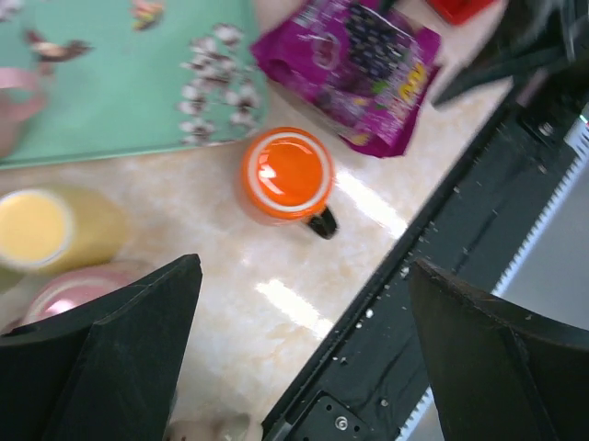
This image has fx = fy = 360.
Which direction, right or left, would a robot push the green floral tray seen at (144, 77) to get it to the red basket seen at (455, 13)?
right
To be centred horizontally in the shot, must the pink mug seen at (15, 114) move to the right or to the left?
right
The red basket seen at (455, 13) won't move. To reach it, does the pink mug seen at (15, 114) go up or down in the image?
up
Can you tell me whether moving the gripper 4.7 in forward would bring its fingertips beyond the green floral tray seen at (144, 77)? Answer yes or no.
no
